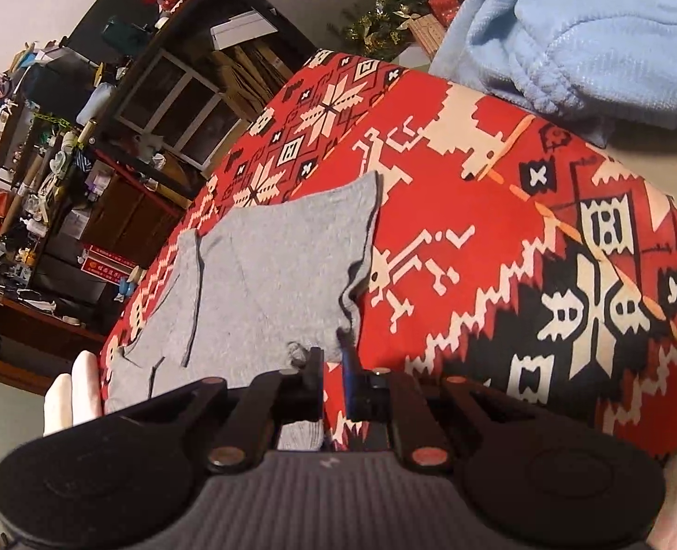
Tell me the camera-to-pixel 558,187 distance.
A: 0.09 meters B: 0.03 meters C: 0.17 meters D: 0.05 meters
C
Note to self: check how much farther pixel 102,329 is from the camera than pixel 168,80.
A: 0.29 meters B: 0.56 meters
B
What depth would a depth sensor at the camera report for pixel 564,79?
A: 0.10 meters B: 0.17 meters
B
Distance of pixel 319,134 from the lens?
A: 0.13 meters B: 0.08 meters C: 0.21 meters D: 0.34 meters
D
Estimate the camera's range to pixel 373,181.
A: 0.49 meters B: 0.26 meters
B
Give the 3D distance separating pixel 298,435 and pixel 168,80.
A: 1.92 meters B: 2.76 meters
A
